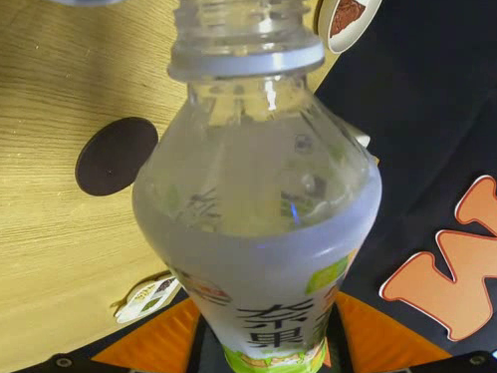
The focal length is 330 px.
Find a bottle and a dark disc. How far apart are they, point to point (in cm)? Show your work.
Bottle: at (257, 205), depth: about 6.6 cm
Dark disc: at (114, 155), depth: about 34.9 cm
Difference in the image plane: about 18.5 cm
Depth difference = 34.9 - 6.6 = 28.3 cm
Total distance = sqrt(difference in the image plane^2 + depth difference^2) = sqrt(18.5^2 + 28.3^2) = 33.8 cm
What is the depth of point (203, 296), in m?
0.080
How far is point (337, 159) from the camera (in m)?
0.074
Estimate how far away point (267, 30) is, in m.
0.062
